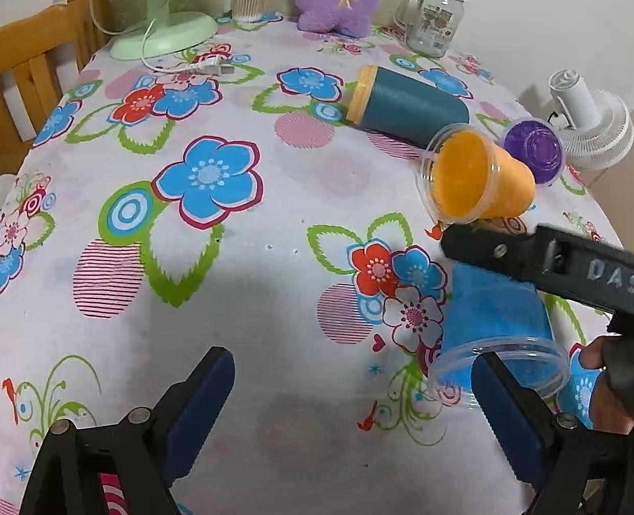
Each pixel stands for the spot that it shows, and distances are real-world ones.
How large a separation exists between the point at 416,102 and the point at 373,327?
195mm

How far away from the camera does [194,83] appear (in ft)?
0.96

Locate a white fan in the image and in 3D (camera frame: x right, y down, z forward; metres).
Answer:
(594,125), at (0.690, -0.346, 0.516)

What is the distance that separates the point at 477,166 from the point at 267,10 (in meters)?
0.50

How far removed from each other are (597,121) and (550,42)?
24.8 cm

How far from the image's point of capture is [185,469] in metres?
0.07

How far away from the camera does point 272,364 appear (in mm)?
162

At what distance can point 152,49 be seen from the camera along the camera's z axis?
319 millimetres

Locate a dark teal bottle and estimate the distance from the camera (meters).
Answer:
(409,102), 0.243 meters

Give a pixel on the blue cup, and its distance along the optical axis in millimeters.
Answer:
[496,320], 133 millimeters

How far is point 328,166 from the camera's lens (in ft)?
0.81

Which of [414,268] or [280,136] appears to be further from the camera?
[280,136]

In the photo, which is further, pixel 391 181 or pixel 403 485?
pixel 391 181

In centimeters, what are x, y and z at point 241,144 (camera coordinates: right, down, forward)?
(-6.4, -9.3, 24.6)

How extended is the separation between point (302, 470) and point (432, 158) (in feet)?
0.88

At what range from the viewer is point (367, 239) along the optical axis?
0.21m

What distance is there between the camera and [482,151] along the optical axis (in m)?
0.19

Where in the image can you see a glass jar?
(437, 12)

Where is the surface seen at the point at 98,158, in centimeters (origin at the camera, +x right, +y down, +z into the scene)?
(-19.4, -8.6, 22.0)

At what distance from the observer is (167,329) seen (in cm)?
16.2
